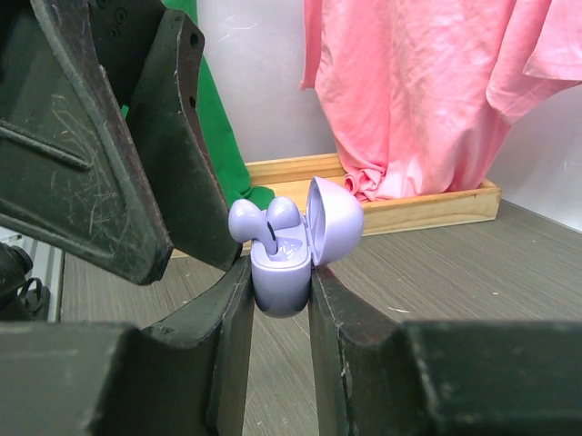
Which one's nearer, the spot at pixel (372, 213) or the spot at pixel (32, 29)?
The spot at pixel (32, 29).
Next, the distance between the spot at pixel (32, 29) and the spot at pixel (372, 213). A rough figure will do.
Approx. 19 inches.
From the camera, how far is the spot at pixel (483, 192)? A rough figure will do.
Approx. 21 inches.
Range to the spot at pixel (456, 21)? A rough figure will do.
Approx. 18 inches.
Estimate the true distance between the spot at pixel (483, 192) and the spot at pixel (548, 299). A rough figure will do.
Approx. 7 inches.
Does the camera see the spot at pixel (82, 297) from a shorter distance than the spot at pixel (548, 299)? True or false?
False.
